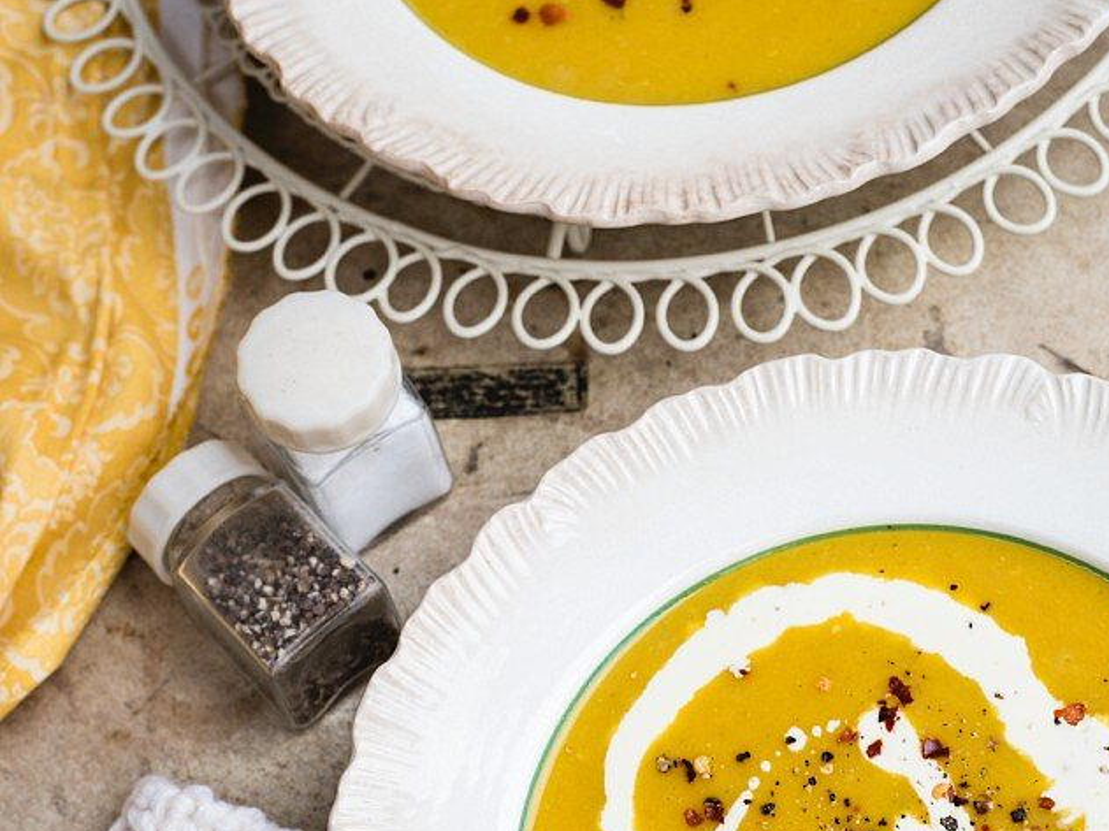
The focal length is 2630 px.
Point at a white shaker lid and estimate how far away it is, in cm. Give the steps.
Pixel: (318, 371)
Edges: (268, 310), (369, 434)
Apparent size = √((369 − 268)² + (434 − 310)²) = 160 px
True size ≈ 3.9 cm
Distance from the camera = focal length × true size ÷ apparent size = 2630 × 3.9 ÷ 160 = 64.1 cm
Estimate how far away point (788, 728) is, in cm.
62.8
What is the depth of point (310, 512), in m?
0.66
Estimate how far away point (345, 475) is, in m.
0.66
